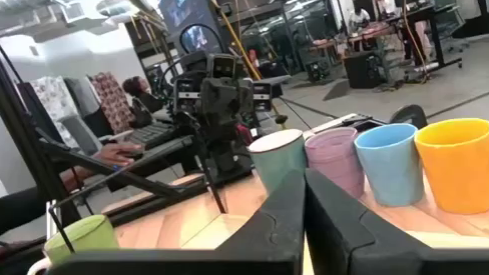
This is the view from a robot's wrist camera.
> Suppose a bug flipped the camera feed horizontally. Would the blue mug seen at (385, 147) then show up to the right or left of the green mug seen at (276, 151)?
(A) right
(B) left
(B)
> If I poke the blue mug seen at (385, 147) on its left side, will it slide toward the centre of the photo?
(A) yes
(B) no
(B)
